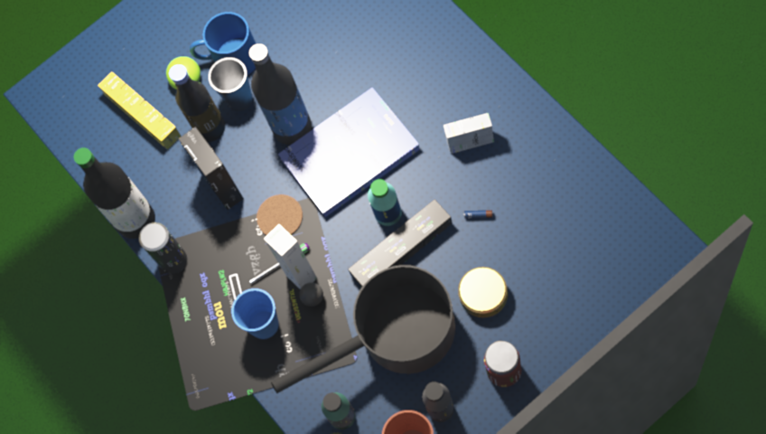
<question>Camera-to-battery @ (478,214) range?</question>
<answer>That's 246 centimetres.</answer>
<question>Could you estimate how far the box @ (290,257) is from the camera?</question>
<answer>Its depth is about 231 centimetres.</answer>
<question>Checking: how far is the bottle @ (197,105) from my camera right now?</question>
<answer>That's 246 centimetres.</answer>
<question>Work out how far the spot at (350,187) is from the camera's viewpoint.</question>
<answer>250 centimetres from the camera.</answer>
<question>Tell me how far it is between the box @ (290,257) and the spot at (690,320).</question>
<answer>That's roughly 73 centimetres.</answer>
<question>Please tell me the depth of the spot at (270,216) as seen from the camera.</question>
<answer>The depth is 252 centimetres.</answer>
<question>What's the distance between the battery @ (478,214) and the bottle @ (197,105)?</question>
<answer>Close to 54 centimetres.</answer>
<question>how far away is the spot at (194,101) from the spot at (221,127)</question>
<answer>approx 14 centimetres</answer>
